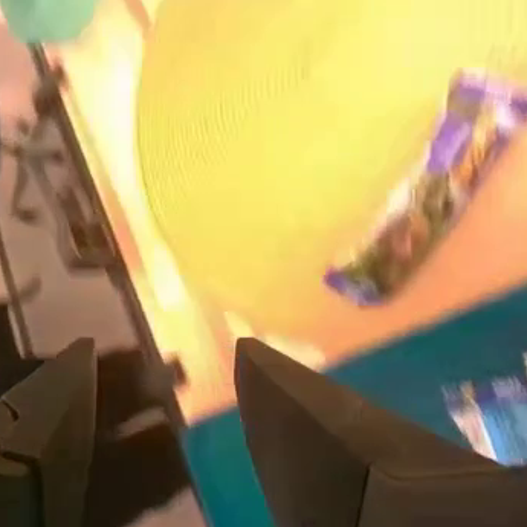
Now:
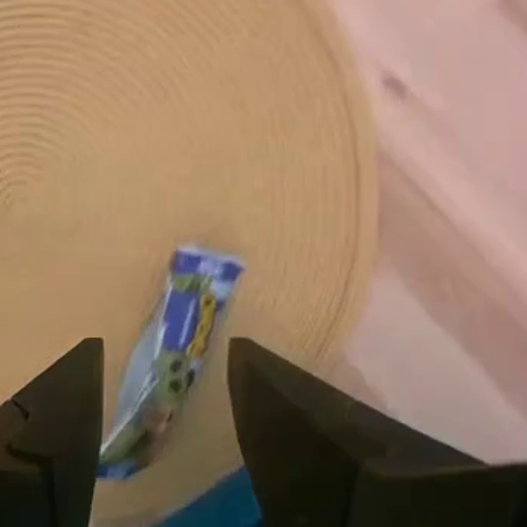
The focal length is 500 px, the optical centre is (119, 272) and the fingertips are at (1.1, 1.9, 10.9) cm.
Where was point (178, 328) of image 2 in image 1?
[447, 150]
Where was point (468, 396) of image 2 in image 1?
out of view
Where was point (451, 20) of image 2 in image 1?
out of view
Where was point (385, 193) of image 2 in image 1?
out of view
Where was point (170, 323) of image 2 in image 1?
[438, 144]
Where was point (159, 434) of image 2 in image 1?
[403, 255]
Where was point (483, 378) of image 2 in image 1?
out of view
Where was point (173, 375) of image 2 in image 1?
[429, 199]
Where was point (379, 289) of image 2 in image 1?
out of view
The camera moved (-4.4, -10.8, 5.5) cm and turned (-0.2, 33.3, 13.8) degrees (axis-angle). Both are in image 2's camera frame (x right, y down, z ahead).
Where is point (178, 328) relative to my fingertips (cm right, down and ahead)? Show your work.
Match in image 1: (447, 150)
Lens distortion: small
With the camera's turn undone = (447, 150) rotated by (0.2, -33.3, -13.8) degrees = (90, 135)
Shift in y = 135 - 328 = -193 px
Pixels from centre = 135 - 272 = -137 px
Depth = (focal length · move down - pixels from centre · move ahead) / shift = (500 · (-10.8) - (-137) · 5.5) / (-193) = (-5400 - (-753.5)) / (-193) = -4646.5 / (-193) = 24.1 cm
Right of the camera = (x - centre x) · depth / focal length = (178 - 119) · 24.1 / 500 = 2.8 cm
Down from the camera = (y - centre y) · depth / focal length = (328 - 272) · 24.1 / 500 = 2.7 cm
Offset = (right, down, depth) - fingertips = (2.8, 2.7, 24.1) - (1.1, 1.9, 10.9) = (1.7, 0.8, 13.2) cm
Between the fingers? no
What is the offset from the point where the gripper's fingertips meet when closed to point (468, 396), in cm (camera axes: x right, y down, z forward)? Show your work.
Match in image 1: out of view, so can't triangulate
Depth ≈ 23.9 cm
Right of the camera ≈ 16.9 cm
Down from the camera ≈ 6.0 cm
Offset = (right, down, depth) - fingertips = (16.9, 6.0, 23.9) - (1.1, 1.9, 10.9) = (15.8, 4.1, 13.0) cm
Between the fingers? no
